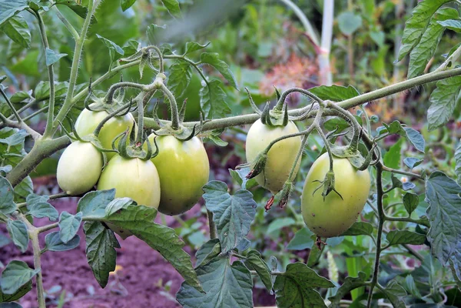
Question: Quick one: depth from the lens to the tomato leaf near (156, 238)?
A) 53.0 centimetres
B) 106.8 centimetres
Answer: A)

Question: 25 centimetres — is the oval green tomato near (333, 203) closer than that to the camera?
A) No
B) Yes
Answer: A)

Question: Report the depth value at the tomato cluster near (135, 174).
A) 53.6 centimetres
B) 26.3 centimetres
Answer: A)

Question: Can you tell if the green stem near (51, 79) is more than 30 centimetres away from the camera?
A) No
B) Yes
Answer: B)

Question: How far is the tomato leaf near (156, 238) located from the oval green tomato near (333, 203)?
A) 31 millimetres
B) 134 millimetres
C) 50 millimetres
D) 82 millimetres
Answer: B)

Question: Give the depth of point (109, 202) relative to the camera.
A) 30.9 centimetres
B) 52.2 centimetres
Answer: B)

